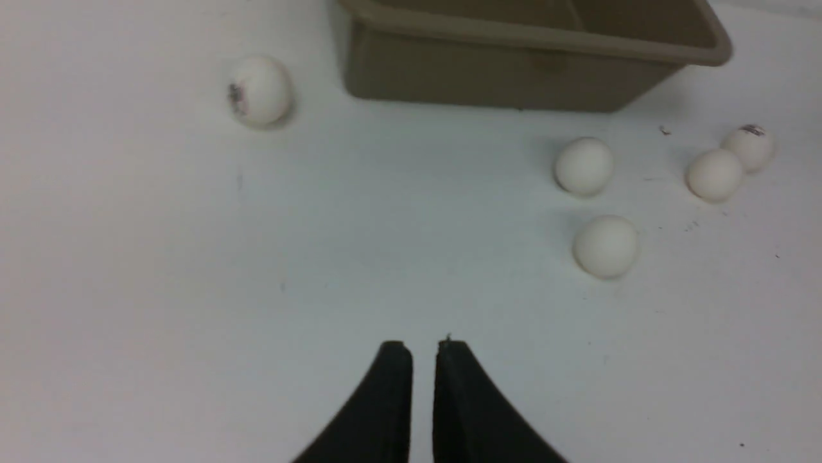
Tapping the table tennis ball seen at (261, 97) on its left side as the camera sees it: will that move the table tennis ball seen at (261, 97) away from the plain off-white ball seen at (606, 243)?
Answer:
No.
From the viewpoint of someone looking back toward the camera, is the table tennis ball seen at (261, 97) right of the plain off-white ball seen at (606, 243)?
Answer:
Yes.
